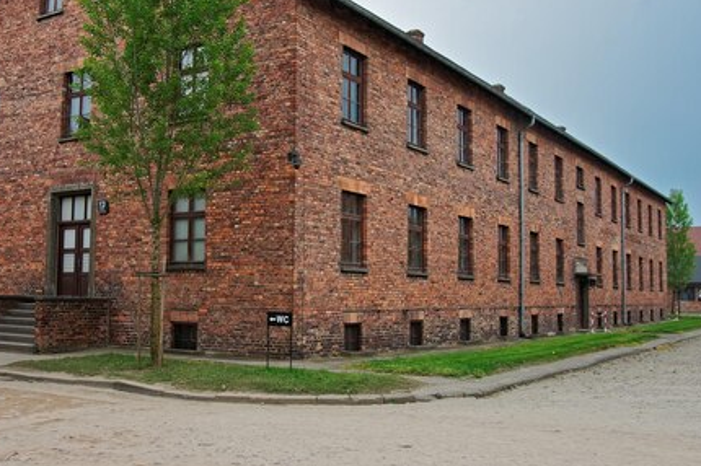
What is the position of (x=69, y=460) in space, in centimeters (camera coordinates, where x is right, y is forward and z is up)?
(-245, 693, -198)

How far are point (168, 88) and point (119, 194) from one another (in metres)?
2.58

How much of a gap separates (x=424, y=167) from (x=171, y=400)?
1105cm

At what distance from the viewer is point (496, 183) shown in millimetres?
24977

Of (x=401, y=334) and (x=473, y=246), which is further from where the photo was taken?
(x=473, y=246)

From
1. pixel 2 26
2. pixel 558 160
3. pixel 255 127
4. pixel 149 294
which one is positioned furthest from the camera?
pixel 558 160

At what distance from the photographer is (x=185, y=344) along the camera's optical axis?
1673 centimetres

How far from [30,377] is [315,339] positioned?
5386 millimetres

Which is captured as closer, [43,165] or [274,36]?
[274,36]

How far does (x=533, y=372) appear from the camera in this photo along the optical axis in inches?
603

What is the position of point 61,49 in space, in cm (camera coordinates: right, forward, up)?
(-710, 1932, 450)

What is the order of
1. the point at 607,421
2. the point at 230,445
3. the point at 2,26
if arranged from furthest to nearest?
1. the point at 2,26
2. the point at 607,421
3. the point at 230,445

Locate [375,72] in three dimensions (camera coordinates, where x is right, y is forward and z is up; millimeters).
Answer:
(581, 18617, 3719)

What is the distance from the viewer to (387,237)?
18673 mm

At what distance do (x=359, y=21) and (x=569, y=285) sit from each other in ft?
55.1

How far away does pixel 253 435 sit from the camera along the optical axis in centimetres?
832

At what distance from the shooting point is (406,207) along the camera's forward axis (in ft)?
64.4

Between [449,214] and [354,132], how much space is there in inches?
205

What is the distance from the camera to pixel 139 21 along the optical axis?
1320cm

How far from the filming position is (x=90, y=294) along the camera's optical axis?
18.1 metres

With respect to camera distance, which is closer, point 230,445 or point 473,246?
point 230,445

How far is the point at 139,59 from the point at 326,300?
6.05 meters

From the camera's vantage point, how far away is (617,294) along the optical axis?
38300 millimetres
